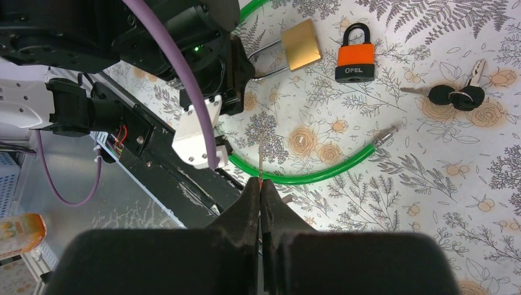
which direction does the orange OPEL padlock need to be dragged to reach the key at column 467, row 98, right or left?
right

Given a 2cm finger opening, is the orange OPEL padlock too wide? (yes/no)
yes

